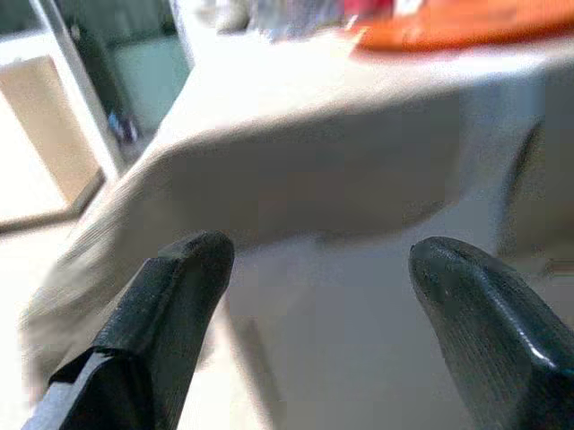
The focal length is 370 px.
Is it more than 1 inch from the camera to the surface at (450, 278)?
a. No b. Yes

b.

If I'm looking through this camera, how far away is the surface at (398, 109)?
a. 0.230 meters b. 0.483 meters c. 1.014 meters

a.

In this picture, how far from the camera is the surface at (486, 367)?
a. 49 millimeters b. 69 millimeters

b.

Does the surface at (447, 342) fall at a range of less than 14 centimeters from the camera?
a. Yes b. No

a.

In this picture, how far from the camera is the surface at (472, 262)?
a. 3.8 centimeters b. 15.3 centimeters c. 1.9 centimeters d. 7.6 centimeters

d.

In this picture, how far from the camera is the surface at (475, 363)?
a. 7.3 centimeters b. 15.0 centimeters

a.

